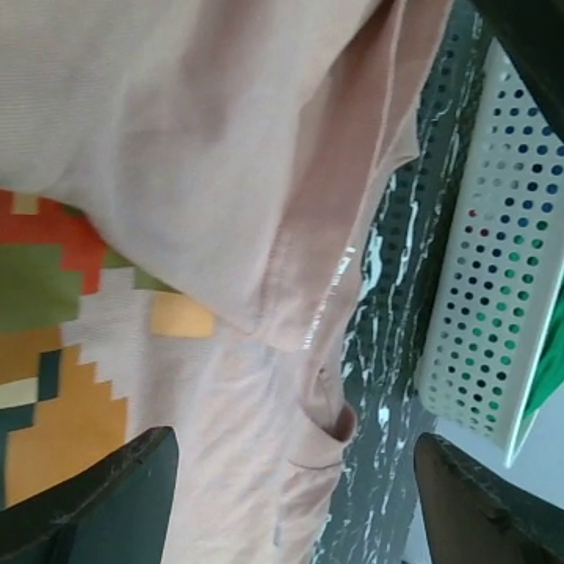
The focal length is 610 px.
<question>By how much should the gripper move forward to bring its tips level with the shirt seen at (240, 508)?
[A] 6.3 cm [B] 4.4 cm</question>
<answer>[B]</answer>
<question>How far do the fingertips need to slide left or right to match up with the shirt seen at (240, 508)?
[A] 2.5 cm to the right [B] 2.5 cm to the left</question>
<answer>[B]</answer>
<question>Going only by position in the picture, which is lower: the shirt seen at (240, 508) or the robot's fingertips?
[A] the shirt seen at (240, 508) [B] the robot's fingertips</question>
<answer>[A]</answer>
